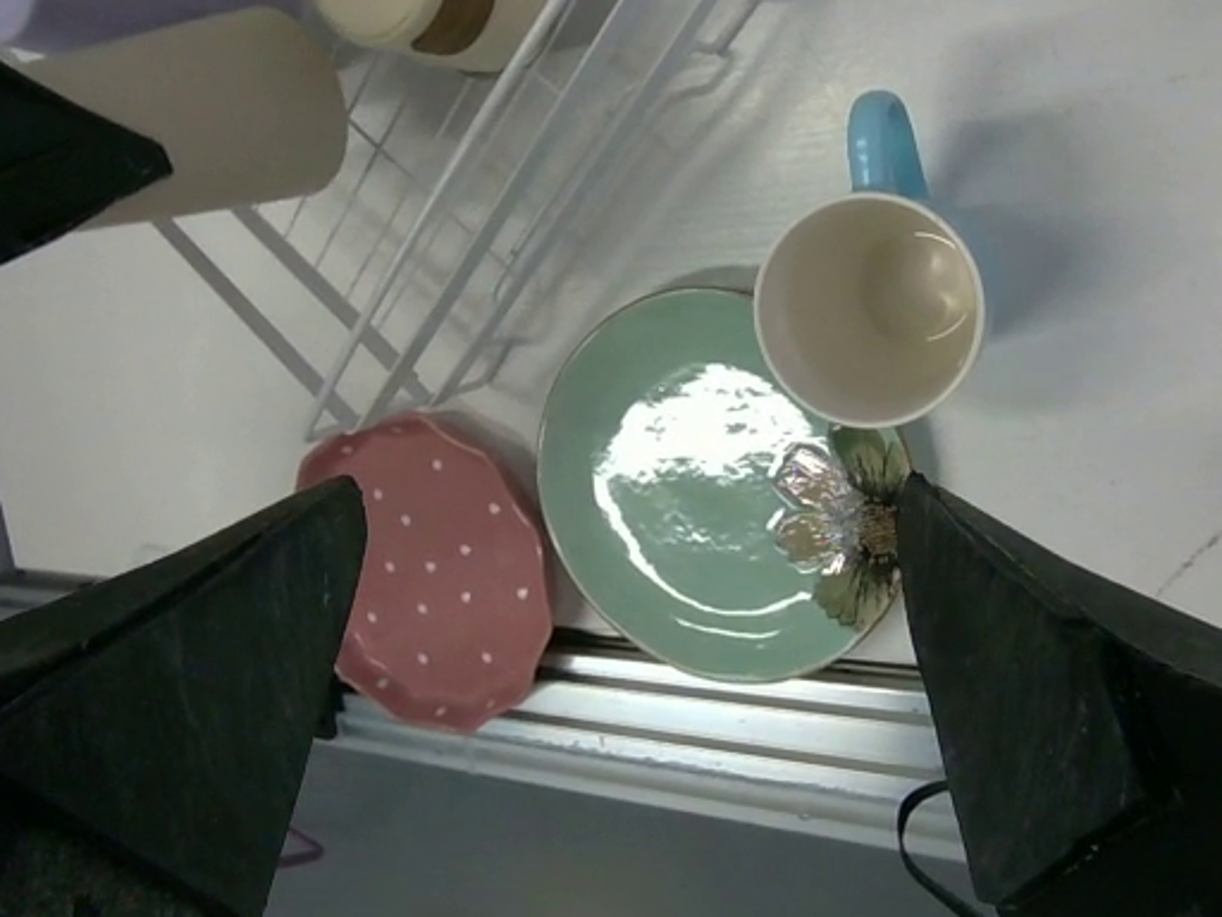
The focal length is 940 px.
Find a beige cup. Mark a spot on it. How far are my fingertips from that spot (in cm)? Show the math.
Where the fingertips would meet: at (624, 503), depth ≈ 14.9 cm
Beige cup: at (235, 91), depth ≈ 39.5 cm
Forward = object depth - fingertip depth = 39.5 - 14.9 = 24.6 cm
Right of the fingertips ≈ -17.4 cm
Down from the fingertips ≈ -14.4 cm
Total distance = √(forward² + right² + down²) = √(24.6² + (-17.4)² + (-14.4)²) = 33.4 cm
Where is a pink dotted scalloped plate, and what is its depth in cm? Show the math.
Position in the image: (452, 624)
Edge pixels: (402, 416), (466, 729)
Size in pixels = √((466 - 402)² + (729 - 416)²) = 319 px
Real size ≈ 19.2 cm
Depth = focal length · real size / size in pixels = 940 · 19.2 / 319 = 56.6 cm
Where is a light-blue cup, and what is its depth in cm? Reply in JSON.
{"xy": [869, 290], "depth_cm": 41.9}
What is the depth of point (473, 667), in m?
0.563
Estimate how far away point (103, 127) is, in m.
0.332
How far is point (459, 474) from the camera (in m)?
0.542
